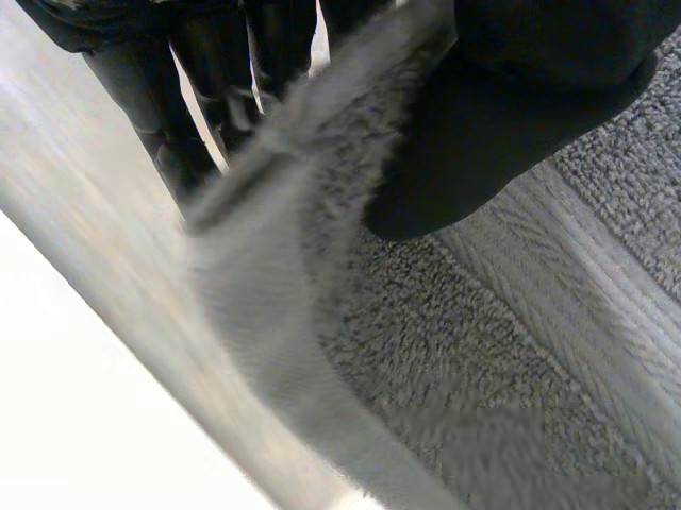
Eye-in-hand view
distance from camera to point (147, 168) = 0.54 meters.
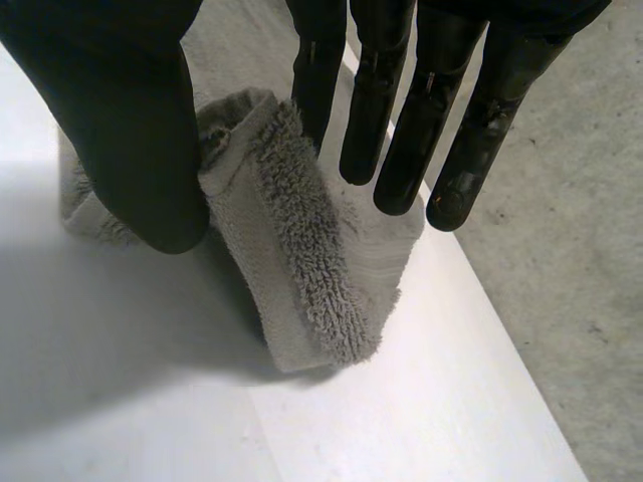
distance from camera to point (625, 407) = 0.53 meters.
